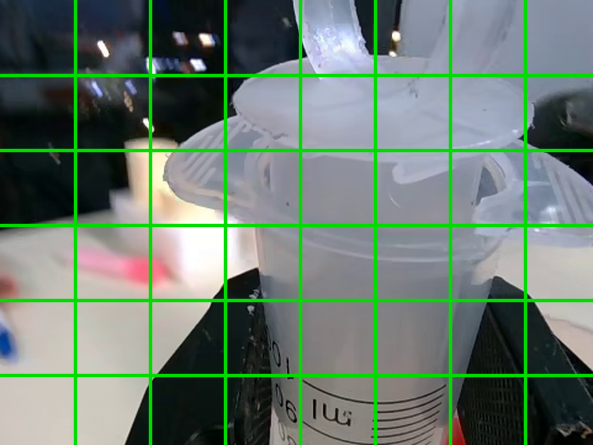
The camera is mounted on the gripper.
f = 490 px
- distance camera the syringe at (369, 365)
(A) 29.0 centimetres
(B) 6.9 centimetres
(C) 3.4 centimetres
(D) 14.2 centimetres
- B
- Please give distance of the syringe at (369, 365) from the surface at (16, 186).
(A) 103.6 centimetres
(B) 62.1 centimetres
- A
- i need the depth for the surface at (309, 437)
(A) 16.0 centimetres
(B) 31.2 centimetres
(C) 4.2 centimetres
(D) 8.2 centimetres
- D
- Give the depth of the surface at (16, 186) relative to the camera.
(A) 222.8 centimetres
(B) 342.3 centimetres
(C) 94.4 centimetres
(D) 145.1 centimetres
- C
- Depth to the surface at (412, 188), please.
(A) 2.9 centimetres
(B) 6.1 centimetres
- B
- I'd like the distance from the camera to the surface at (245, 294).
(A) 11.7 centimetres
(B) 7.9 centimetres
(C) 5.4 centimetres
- B
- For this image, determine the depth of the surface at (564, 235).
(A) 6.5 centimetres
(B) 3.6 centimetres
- A
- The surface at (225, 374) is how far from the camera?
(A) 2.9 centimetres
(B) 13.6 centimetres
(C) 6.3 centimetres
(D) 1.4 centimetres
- C
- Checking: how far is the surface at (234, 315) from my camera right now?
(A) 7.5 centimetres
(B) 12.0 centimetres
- A
